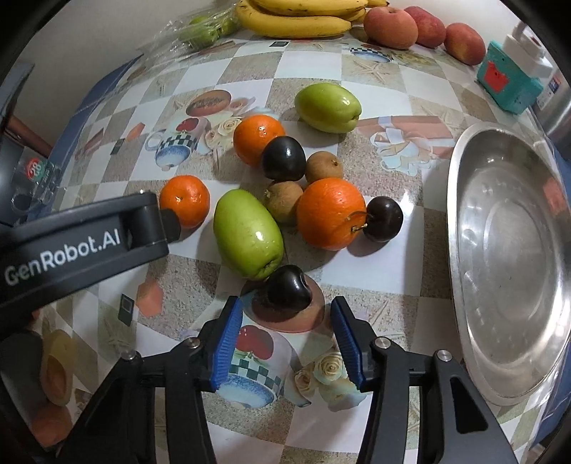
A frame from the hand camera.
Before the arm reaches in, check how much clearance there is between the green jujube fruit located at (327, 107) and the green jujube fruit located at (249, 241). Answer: 69 millimetres.
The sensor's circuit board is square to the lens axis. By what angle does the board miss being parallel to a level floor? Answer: 18°.
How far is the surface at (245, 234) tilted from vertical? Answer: 83°.
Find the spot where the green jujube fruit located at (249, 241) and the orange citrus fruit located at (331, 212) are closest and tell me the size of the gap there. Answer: 10 millimetres.
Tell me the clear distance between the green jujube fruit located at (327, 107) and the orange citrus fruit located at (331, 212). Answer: 51 millimetres.
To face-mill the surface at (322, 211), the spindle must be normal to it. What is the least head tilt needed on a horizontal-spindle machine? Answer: 70°.
